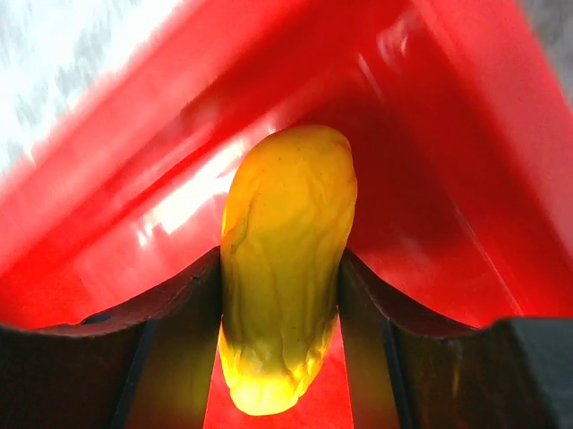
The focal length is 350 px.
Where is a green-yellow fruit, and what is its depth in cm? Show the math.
Pixel: (289, 209)
Endpoints: (222, 261), (336, 277)
Size in pixels = √((336 − 222)² + (277 − 261)²) = 115 px
Actual size ≈ 4.0 cm
Distance = focal length × actual size / size in pixels = 350 × 4.0 / 115 = 12.2 cm
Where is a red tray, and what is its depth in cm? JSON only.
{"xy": [434, 164], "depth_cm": 13.9}
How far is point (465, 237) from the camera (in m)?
0.148
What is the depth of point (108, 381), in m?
0.056
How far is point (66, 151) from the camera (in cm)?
15.4
